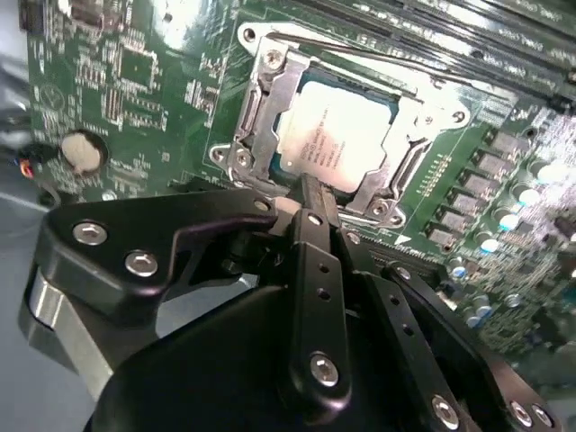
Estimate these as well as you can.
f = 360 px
Depth-wise, point 179,266 or the socket at 269,108: which comes first? Tell me briefly.
Answer:
Closer: point 179,266
Range to the cpu at 335,137? Tell me briefly.
Answer:
Looks like 15.7 cm.
Estimate how far from the lens the motherboard at 144,89 is. Tell me briefly.
Answer:
16.5 cm from the camera.
How far into the scene is point 440,384, counting from the camera? Tell me briefly.
Answer:
The camera is 7.2 cm from point 440,384.
I want to know how far the cpu at 335,137 is from point 179,266. Tell me briefly.
Answer:
Best guess: 9.5 cm.
From this vantage point, how far off is point 80,68? Tell me briefly.
Answer:
Point 80,68 sits about 16.4 cm away.
Looking at this photo, is point 252,259 or point 391,225 farther from where the picture was taken? Tell me briefly.
Answer:
Point 391,225 is further away.
